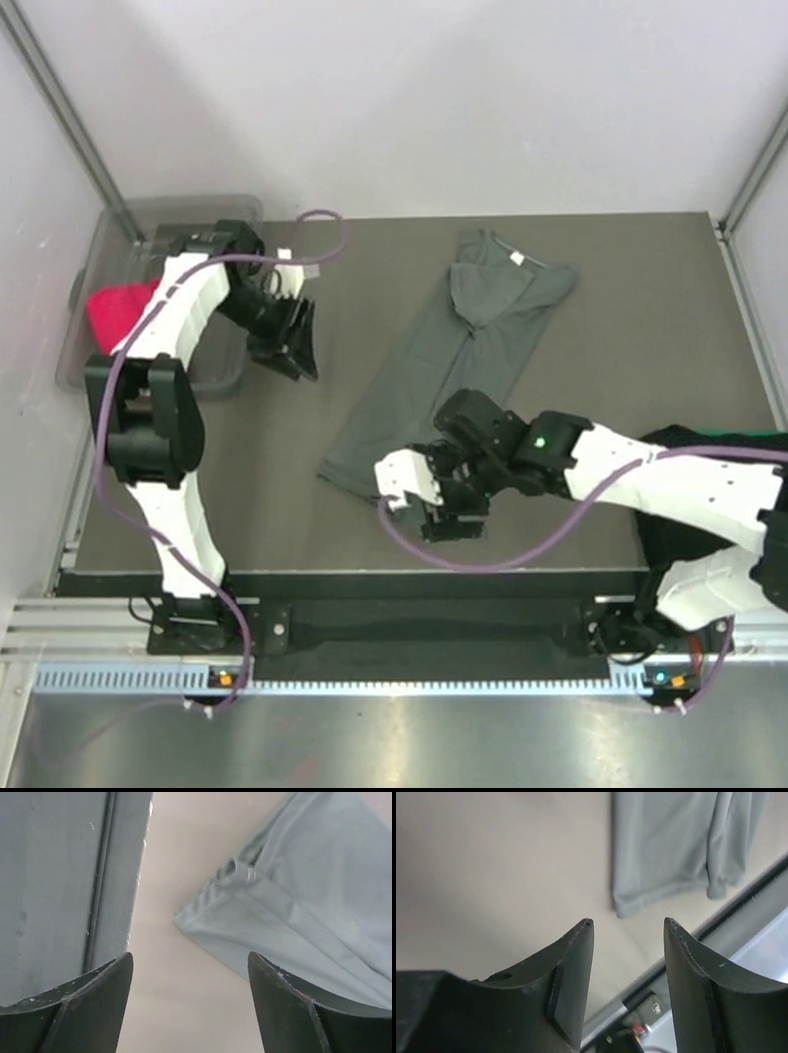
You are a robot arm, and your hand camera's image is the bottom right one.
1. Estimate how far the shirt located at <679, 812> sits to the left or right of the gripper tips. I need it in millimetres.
right by 52 mm
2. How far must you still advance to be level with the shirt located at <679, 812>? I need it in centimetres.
16.0 cm
